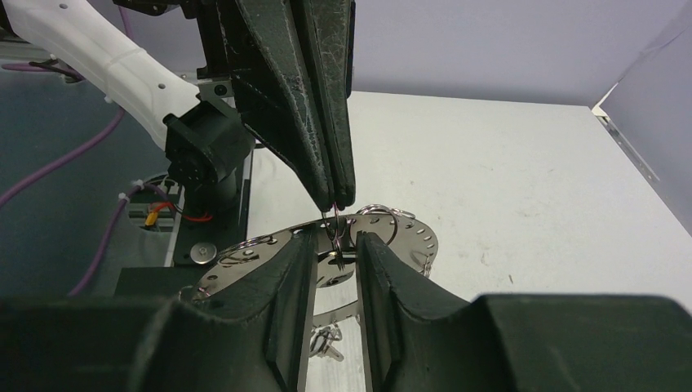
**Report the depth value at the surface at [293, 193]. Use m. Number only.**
0.506

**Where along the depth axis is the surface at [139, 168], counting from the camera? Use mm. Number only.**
488

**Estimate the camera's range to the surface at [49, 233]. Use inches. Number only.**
16.2

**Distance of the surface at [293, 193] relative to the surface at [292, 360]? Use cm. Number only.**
42.1

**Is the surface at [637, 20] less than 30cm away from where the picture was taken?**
no

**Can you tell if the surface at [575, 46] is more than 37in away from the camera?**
no

